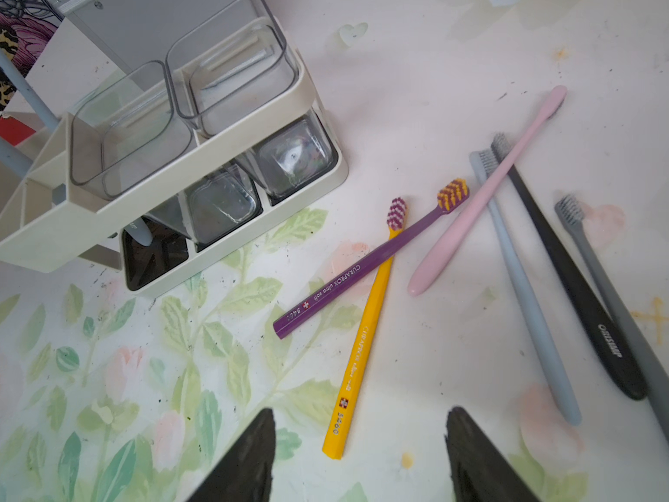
Give the along-axis distance from the fingertip plane to the yellow toothbrush at pixel x=356, y=355.
1) 9.2 centimetres 2) 14.9 centimetres
1) 9.2 centimetres
How much left-right adjustment before the fingers are lined up with the yellow toothbrush at pixel x=356, y=355? Report lengths in cm.
0.4 centimetres left
